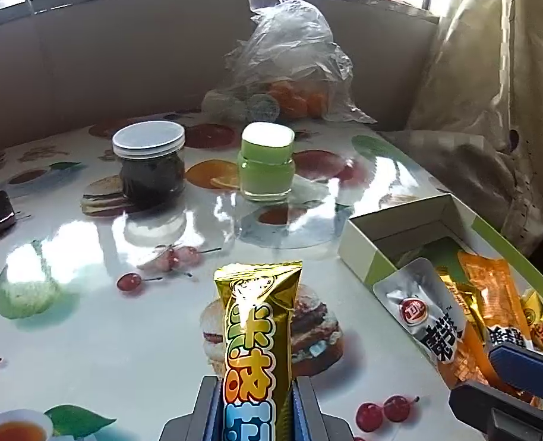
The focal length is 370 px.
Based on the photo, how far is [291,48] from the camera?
0.46 metres

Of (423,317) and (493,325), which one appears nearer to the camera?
(423,317)

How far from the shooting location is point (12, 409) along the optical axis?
0.16 meters

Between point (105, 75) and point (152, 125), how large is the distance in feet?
0.80

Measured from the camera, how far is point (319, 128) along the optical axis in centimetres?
53.0

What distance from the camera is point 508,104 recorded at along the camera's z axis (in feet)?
1.83

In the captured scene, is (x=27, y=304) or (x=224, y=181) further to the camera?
(x=224, y=181)

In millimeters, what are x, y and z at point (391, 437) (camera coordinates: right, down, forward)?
(74, 124, 180)

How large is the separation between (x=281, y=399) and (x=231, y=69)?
0.48m

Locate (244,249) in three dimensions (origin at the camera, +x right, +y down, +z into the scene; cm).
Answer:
(-2.2, 2.4, 29.9)

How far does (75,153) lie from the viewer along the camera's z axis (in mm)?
423

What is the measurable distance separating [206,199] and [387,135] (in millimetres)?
518

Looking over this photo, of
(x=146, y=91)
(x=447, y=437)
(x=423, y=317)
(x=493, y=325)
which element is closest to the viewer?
(x=423, y=317)

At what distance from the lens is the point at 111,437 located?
162mm

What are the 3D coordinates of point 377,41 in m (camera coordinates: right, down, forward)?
(0.214, -0.374, 0.661)

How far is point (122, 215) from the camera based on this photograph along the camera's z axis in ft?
1.06

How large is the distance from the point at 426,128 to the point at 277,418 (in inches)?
30.14

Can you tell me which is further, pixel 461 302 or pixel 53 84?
pixel 53 84

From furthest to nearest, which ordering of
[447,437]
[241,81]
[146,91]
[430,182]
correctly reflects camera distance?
[146,91] → [241,81] → [430,182] → [447,437]

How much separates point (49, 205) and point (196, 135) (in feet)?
0.70

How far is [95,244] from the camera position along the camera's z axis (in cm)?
28.8

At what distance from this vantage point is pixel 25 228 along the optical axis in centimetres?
29.8

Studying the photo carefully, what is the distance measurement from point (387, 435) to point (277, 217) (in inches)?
8.39
